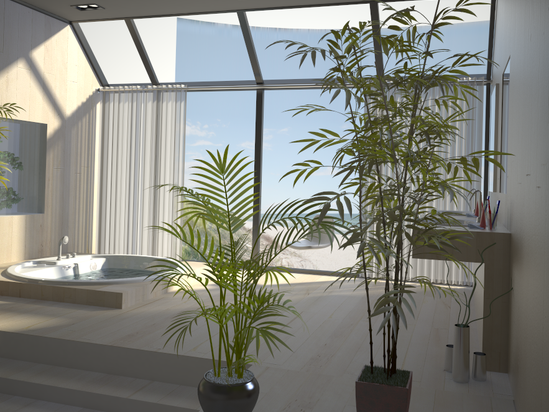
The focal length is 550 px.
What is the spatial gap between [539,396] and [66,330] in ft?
9.63

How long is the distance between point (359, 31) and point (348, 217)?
14.5 metres

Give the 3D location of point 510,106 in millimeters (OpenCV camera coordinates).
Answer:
(1416, -595, 3238)

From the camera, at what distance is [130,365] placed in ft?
11.1

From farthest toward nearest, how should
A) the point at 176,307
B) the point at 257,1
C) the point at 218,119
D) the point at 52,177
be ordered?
the point at 218,119 > the point at 52,177 > the point at 257,1 > the point at 176,307

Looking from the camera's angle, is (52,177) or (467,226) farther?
(52,177)

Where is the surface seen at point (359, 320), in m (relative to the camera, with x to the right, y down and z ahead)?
(0.63, 0.85, 4.13)

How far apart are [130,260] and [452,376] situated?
4.03m

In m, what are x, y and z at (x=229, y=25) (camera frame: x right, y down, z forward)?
(-1.32, -5.30, 15.98)

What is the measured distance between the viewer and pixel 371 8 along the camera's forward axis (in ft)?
17.0

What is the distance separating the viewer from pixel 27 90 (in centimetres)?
570

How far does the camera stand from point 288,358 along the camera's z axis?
3.24 meters

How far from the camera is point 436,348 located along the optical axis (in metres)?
3.50

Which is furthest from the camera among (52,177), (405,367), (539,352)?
(52,177)

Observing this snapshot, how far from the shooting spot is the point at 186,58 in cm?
1564

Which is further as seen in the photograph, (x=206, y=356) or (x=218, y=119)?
(x=218, y=119)

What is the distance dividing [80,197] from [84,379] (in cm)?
364

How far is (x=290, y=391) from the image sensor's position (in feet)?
9.01

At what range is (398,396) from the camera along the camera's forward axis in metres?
2.11

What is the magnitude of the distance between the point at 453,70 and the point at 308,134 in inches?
564

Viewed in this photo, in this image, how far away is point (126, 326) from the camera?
385cm

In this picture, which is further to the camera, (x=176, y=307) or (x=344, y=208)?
(x=344, y=208)

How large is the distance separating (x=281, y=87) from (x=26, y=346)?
3.64 meters
